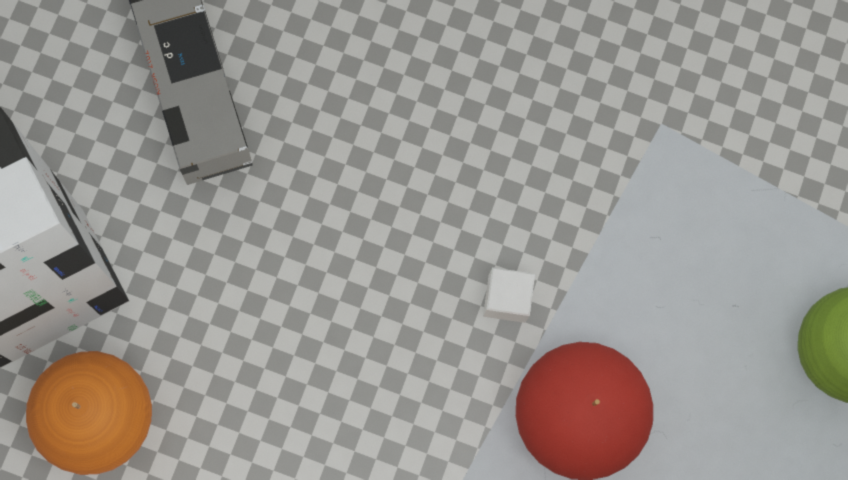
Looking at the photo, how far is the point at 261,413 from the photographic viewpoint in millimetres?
821

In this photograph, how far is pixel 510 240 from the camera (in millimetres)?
850

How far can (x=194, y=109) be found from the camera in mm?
821

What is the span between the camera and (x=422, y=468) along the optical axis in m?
0.818

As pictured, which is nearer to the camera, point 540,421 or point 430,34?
point 540,421

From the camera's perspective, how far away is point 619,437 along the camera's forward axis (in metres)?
0.760

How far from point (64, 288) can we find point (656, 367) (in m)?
0.344

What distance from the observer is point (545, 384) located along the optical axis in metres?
0.769

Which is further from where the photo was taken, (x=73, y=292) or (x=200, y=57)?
(x=200, y=57)

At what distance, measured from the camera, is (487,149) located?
862 millimetres

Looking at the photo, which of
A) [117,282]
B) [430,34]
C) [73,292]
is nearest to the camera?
[73,292]

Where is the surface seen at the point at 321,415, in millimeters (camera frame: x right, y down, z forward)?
(-60, 102, 822)

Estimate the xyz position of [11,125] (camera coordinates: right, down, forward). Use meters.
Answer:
(-0.192, -0.053, 0.656)

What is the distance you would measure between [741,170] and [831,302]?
0.354ft

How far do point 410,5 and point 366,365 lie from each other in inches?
8.96

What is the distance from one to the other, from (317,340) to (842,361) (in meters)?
0.299

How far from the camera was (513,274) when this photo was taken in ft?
2.688
